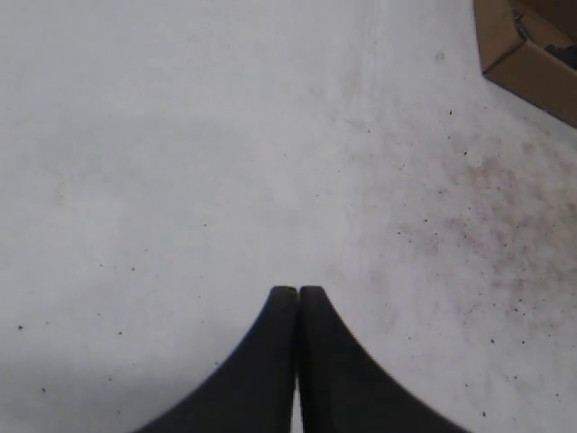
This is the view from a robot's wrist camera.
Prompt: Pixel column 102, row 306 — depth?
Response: about 0.160 m

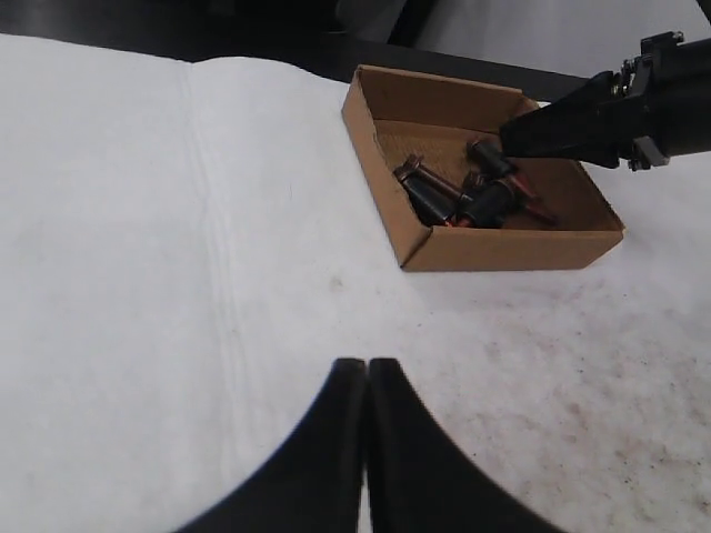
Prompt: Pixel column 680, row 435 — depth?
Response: about 0.322 m

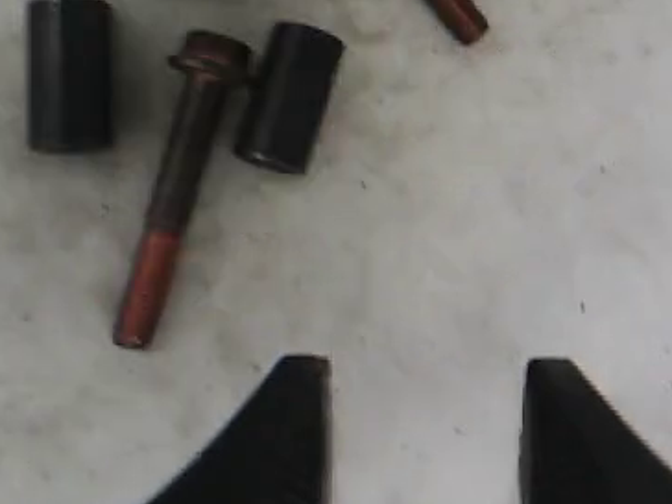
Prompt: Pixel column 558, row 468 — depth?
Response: about 0.098 m

